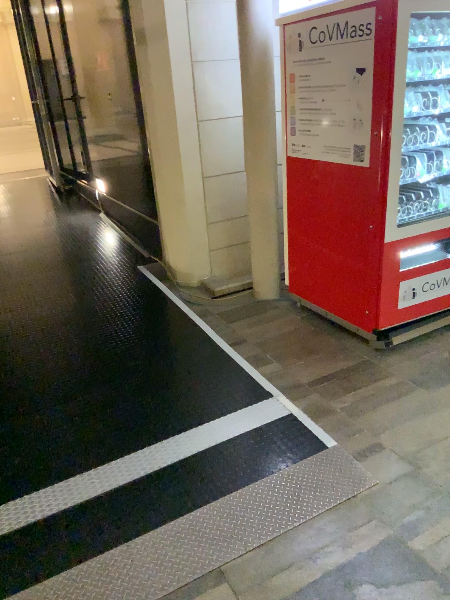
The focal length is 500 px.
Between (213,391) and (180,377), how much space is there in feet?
0.75

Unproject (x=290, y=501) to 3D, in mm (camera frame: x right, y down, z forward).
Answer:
(256, 801, 1914)

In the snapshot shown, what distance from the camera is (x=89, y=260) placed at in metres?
4.23

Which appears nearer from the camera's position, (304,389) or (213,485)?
(213,485)

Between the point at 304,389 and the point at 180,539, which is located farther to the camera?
the point at 304,389

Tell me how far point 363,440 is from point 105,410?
1.24 metres

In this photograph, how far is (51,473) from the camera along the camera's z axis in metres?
2.11

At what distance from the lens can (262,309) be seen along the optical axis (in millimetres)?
3578

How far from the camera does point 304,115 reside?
9.74 feet

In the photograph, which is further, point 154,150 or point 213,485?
point 154,150

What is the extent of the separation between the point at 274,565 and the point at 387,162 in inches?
75.0

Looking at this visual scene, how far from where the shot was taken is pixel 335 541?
175 cm

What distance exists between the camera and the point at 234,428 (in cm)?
231

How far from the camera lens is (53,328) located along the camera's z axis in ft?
10.6

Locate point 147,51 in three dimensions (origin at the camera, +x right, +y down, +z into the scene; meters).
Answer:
(-0.53, -1.69, 3.48)

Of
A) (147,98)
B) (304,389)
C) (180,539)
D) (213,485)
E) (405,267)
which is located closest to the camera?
(180,539)

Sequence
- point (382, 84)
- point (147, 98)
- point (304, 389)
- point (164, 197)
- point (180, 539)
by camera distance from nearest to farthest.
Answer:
point (180, 539), point (382, 84), point (304, 389), point (147, 98), point (164, 197)

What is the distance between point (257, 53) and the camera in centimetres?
317

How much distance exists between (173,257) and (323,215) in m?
1.47

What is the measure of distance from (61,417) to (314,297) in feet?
5.84

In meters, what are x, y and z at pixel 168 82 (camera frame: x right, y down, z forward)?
(-0.39, -1.48, 3.48)

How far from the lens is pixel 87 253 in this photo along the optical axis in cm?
437

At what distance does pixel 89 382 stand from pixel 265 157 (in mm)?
1841
